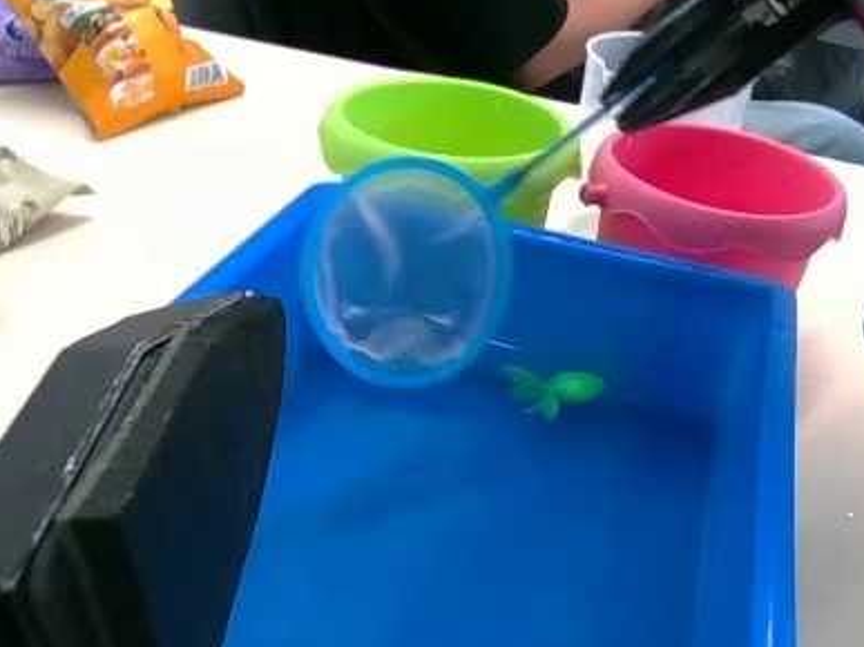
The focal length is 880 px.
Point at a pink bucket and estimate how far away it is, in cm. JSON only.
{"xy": [706, 175], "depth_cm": 42.9}
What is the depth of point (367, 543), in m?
0.29
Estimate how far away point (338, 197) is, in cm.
29.5
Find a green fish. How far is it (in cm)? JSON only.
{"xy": [572, 387], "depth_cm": 35.5}
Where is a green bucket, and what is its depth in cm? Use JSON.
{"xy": [490, 130], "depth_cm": 44.8}
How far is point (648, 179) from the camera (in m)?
0.42
